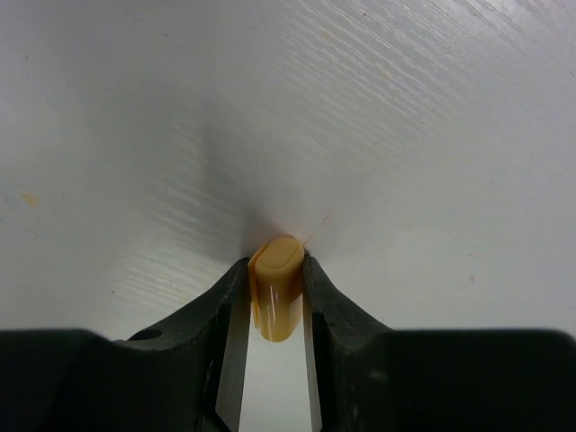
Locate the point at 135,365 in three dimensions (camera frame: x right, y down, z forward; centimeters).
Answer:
(-1.9, 1.8, 4.4)

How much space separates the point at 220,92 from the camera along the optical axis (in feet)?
0.36

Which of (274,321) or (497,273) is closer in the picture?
(274,321)

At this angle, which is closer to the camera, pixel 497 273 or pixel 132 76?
pixel 132 76

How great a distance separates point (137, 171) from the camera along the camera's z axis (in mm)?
122

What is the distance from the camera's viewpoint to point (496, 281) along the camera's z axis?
0.562 ft

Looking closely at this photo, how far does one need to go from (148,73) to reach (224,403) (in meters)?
0.09

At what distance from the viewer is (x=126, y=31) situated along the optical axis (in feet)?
0.32

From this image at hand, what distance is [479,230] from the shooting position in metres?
0.15

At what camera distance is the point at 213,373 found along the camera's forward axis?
74 mm

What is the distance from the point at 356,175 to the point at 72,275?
12.3cm

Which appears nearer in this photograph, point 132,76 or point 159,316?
point 132,76

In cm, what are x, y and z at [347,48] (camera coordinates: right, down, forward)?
(1.7, -5.1, 10.5)

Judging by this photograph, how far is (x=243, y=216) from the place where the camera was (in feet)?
0.45

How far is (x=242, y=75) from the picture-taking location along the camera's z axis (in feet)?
0.35

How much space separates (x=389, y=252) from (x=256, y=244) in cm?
5.8

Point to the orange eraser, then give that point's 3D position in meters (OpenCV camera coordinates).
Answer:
(276, 286), at (-0.005, 0.025, 0.133)

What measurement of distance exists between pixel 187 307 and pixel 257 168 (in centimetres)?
5.4
